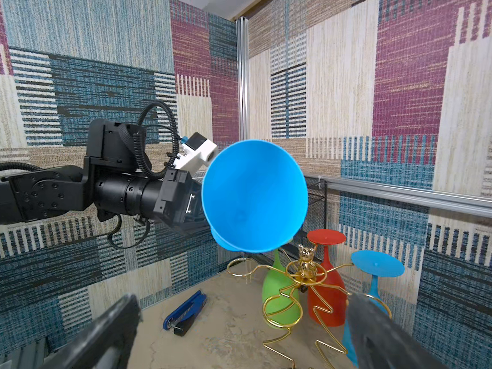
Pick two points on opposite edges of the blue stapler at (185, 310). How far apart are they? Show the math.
Actual size ~ 13.6 cm
Edges: (173, 329), (200, 291)
Size in the image = sqrt((200 - 173)**2 + (329 - 291)**2) = 47 px
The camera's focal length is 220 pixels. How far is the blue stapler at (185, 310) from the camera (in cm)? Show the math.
Distance = focal length * actual size / size in the image = 220 * 13.6 / 47 = 63.7 cm
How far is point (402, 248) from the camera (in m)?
0.56
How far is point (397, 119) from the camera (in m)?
0.51
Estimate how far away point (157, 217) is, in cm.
26.9
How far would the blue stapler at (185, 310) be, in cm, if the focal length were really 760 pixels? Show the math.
Distance = focal length * actual size / size in the image = 760 * 13.6 / 47 = 219.9 cm
